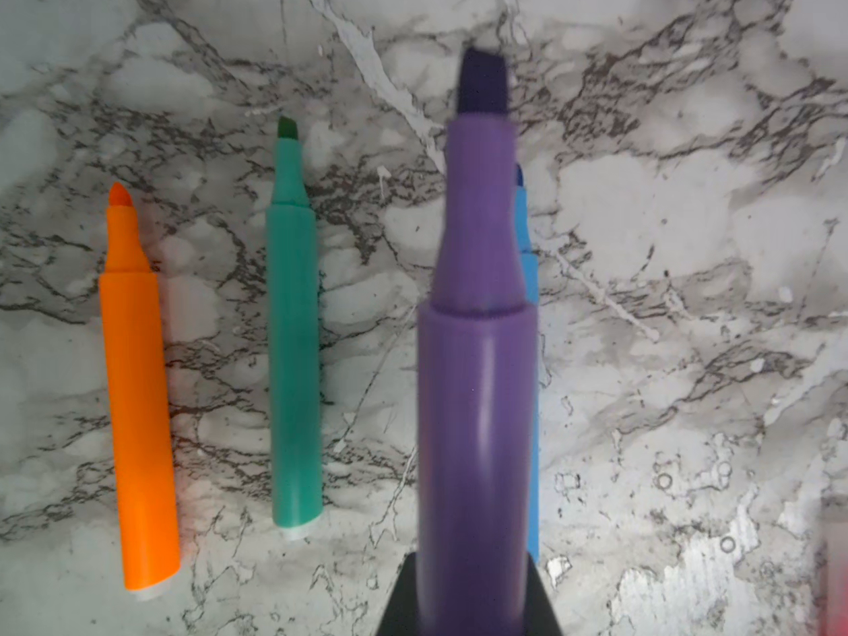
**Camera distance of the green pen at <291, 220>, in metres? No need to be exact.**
The depth is 0.14 metres.

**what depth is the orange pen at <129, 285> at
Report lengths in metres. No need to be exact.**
It's roughly 0.14 metres from the lens.

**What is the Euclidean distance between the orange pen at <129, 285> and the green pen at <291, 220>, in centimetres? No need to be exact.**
The distance is about 5 centimetres.

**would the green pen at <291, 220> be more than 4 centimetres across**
no

